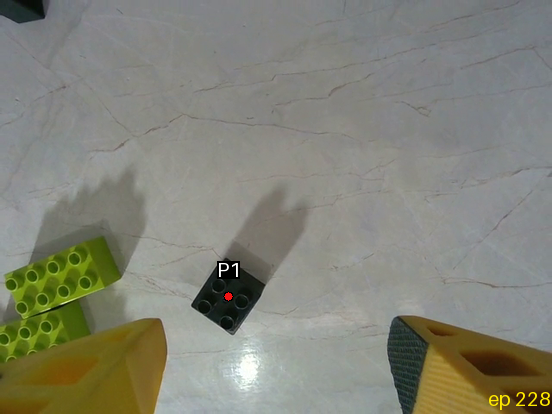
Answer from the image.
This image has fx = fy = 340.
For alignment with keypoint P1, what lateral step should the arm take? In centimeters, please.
Left by 3 cm.
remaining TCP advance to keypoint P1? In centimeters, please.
9 cm.
